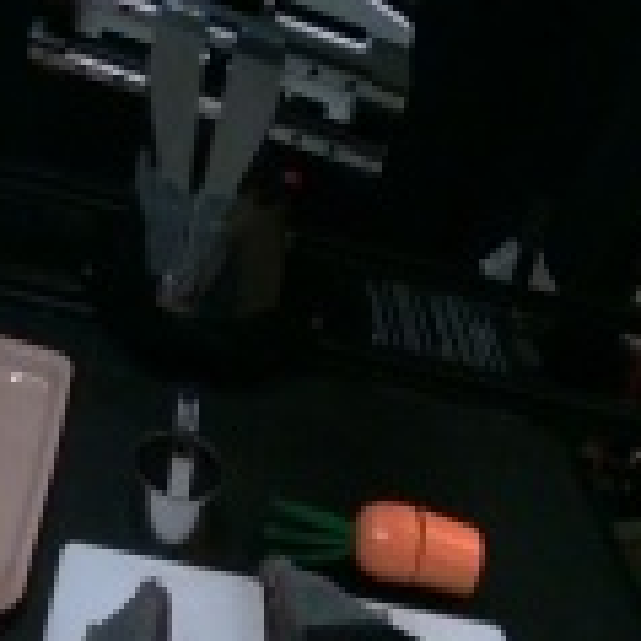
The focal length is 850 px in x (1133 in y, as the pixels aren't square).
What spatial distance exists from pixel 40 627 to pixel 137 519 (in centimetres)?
8.5

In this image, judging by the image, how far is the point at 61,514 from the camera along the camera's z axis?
457mm

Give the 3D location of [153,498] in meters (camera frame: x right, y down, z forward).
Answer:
(-0.091, 0.072, 0.451)

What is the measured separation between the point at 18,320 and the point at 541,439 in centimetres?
38.3

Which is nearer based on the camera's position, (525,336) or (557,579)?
(557,579)

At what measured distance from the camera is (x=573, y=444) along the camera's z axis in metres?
0.651

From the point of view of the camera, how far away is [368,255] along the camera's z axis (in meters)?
0.762

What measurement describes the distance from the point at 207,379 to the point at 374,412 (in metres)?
0.120

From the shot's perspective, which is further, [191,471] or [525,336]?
[525,336]

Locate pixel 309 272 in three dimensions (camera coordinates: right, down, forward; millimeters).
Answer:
(-11, -29, 728)

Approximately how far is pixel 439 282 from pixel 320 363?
17.9 centimetres

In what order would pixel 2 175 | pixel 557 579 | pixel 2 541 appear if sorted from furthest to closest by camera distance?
1. pixel 2 175
2. pixel 557 579
3. pixel 2 541

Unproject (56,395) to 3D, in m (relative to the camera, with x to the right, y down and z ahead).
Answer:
(-0.168, 0.035, 0.524)

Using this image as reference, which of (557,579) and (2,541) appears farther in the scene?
(557,579)

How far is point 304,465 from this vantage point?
0.543m

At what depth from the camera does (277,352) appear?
1.996 ft

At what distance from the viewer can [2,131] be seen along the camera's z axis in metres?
0.708

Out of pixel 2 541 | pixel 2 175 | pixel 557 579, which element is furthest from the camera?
pixel 2 175

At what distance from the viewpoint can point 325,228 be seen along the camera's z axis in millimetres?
777

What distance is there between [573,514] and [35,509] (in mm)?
355

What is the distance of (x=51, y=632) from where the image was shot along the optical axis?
0.395m

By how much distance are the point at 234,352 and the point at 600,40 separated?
371 millimetres

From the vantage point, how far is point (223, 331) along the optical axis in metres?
0.593
